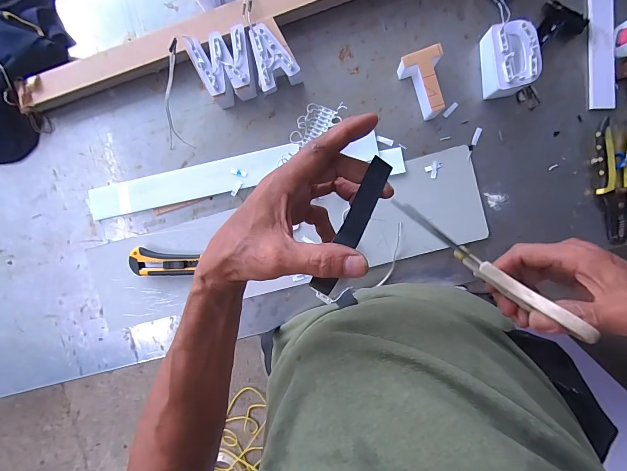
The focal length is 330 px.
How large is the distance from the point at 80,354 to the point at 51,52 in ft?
1.554

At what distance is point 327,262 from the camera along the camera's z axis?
0.226 m

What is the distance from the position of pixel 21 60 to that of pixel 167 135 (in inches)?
8.92

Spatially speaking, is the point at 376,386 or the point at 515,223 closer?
the point at 376,386

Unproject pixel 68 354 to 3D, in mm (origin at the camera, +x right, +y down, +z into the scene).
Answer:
(-401, 195, 539)

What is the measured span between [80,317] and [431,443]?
56.0cm

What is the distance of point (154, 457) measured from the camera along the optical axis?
273 millimetres

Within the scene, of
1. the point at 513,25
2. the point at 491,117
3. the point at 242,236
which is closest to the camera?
the point at 242,236

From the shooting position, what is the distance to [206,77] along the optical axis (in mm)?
454

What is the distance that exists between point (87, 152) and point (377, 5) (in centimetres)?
49.5

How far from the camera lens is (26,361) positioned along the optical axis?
0.558m

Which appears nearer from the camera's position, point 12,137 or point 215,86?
point 215,86

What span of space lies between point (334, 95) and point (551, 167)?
33.0 cm

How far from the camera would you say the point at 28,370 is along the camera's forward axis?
561mm

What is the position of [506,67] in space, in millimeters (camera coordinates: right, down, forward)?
(249, -217, 425)

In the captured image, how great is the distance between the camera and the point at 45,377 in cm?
56.2

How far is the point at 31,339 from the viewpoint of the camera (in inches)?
21.53

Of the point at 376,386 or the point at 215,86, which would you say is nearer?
the point at 376,386

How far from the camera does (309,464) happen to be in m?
0.250

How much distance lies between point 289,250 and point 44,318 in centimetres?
54.7

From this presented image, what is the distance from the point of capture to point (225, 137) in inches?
19.91

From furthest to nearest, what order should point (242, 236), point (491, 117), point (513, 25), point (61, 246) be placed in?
point (61, 246) → point (491, 117) → point (513, 25) → point (242, 236)

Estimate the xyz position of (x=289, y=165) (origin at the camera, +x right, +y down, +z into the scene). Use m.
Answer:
(-0.017, -0.051, 0.238)
